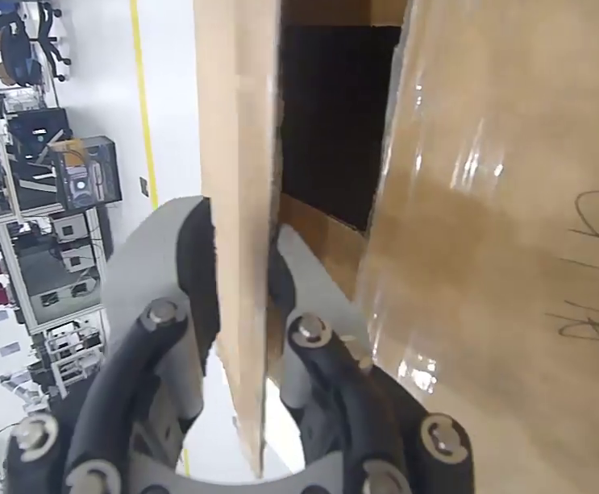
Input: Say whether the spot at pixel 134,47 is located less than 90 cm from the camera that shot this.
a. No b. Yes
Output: a
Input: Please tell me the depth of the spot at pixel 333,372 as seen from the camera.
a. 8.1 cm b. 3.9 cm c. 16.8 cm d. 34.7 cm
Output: a
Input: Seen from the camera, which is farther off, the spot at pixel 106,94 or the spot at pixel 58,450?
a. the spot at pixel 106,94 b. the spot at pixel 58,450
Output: a
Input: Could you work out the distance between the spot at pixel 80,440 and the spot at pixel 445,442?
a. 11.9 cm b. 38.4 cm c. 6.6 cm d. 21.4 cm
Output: c
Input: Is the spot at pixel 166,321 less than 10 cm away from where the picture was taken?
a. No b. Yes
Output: b
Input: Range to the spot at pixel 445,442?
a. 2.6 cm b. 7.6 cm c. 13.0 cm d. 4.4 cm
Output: b
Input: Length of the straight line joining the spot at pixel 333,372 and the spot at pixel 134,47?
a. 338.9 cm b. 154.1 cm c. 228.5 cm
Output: c
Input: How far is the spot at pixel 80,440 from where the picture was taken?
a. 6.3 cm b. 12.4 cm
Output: a
